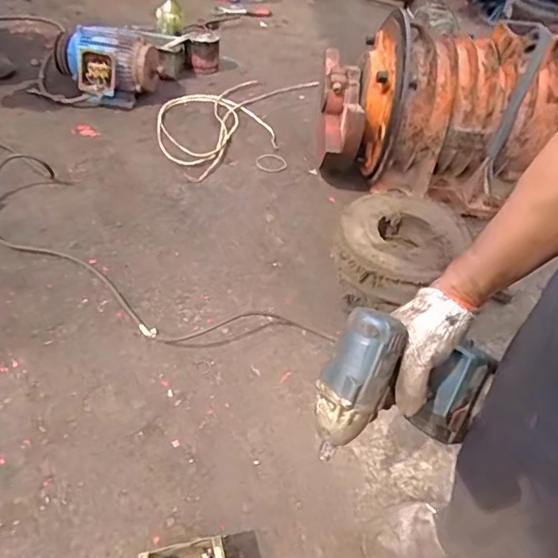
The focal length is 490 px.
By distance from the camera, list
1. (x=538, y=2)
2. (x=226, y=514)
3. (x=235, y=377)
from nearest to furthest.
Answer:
(x=226, y=514) < (x=235, y=377) < (x=538, y=2)

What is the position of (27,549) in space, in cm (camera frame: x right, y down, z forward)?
(-33.3, 35.8, 64.2)

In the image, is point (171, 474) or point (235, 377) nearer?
point (171, 474)

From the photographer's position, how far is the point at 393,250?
0.898 meters

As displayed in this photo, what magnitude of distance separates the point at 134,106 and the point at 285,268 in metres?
0.720

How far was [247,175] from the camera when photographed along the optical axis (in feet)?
4.107

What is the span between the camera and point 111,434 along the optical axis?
765 millimetres

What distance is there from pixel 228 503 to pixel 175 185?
29.88 inches

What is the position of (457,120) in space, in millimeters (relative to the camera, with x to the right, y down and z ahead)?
(375, -334, 1060)

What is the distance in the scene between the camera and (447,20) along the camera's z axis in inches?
70.61

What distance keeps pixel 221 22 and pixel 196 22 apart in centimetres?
13.5

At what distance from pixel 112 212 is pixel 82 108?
1.549 feet

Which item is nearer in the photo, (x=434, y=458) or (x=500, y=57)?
(x=434, y=458)

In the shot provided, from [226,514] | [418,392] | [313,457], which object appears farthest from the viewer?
[313,457]

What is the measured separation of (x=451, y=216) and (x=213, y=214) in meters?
0.522

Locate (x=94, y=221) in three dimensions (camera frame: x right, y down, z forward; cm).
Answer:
(-40.9, -12.8, 109.2)

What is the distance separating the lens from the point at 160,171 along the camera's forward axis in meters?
1.234

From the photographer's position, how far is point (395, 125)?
104.4 cm

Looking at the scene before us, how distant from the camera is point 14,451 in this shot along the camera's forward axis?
0.725m

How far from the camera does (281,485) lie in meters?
0.746

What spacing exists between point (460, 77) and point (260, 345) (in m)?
0.691

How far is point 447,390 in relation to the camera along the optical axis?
55.7 centimetres

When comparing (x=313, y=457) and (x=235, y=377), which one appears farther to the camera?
(x=235, y=377)
